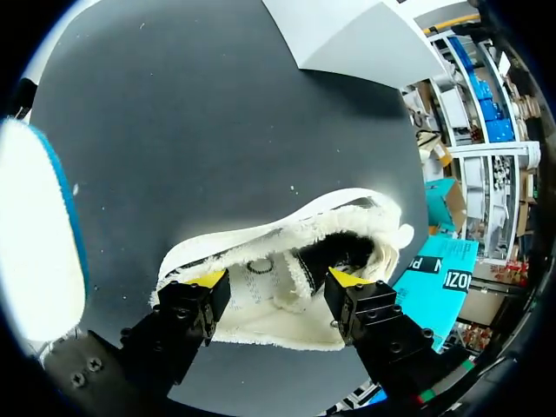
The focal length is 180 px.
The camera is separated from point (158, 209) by 13.0 cm.
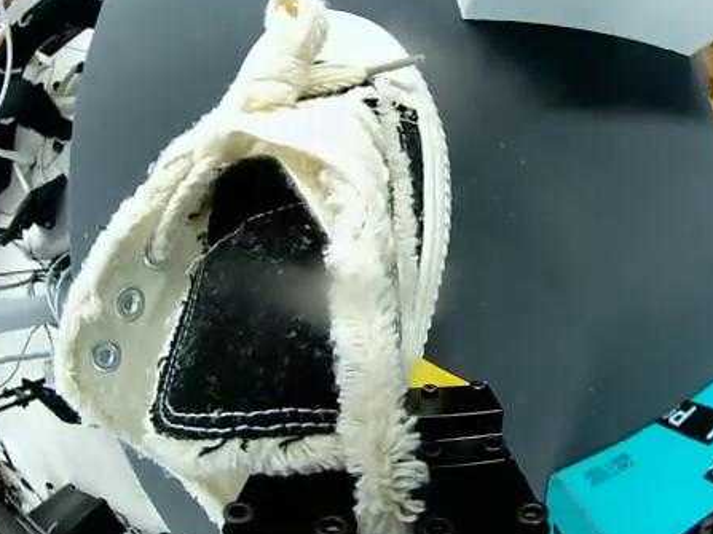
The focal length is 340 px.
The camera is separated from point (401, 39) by 20.4 cm.
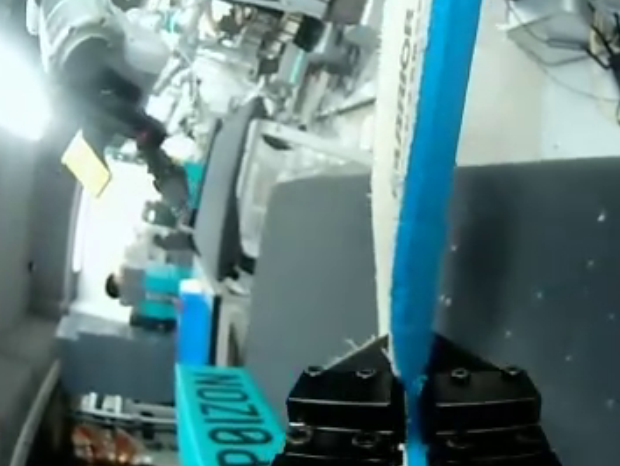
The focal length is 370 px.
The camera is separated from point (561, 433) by 16.3 cm.
